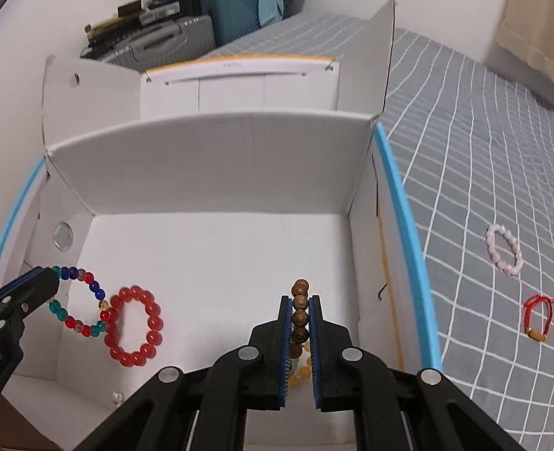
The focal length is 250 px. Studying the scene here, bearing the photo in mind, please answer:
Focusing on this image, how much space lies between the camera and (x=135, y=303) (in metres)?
0.214

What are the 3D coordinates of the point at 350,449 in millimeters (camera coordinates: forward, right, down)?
(136, 53, 175)

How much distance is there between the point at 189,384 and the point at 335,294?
0.558 feet

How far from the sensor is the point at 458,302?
20.0cm

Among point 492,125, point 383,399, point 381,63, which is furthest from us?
point 492,125

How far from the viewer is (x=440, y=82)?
0.550m

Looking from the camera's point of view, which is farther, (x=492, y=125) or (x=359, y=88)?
(x=492, y=125)

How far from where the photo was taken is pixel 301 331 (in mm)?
112

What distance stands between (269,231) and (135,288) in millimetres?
146

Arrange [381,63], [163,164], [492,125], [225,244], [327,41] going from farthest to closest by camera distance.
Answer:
[327,41], [492,125], [225,244], [163,164], [381,63]

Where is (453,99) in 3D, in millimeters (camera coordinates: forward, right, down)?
(492, 454, -346)

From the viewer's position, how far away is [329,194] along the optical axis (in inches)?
9.40

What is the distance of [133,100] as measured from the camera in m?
0.354

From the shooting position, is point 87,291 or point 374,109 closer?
point 374,109

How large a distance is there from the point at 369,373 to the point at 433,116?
547 millimetres

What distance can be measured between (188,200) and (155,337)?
0.139 metres

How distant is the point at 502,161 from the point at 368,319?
1.538 ft

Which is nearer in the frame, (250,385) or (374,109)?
(250,385)

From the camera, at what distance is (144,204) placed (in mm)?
264

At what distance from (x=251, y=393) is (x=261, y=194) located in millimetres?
199

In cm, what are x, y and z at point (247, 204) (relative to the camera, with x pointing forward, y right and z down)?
(25.8, -3.0, -2.2)

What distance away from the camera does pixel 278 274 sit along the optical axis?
0.229 metres

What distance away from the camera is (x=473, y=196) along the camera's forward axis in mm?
288
